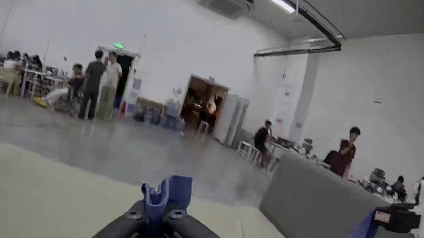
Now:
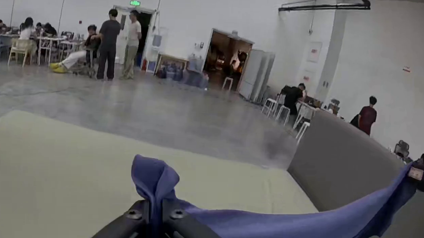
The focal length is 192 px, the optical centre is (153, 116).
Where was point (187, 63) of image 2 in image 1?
[165, 108]
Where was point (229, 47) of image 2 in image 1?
[206, 92]
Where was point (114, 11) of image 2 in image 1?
[99, 52]
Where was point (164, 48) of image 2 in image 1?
[144, 92]
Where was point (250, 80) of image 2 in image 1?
[225, 124]
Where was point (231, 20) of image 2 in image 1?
[209, 66]
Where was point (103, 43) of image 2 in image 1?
[88, 83]
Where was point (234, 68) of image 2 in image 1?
[210, 112]
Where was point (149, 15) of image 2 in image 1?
[131, 58]
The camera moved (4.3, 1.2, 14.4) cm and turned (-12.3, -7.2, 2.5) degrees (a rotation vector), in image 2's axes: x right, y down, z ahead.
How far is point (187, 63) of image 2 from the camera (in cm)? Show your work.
Match in image 1: (165, 108)
Lens distortion: small
With the camera's turn undone = (165, 108) rotated by (12.3, 7.2, -2.5) degrees = (189, 64)
Disparity in x = 189 - 187 = 2 px, too small to triangulate
Estimated depth ≈ 616.8 cm
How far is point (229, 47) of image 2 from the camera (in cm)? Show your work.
Match in image 1: (206, 92)
Lens distortion: too large to triangulate
Estimated depth ≈ 658.2 cm
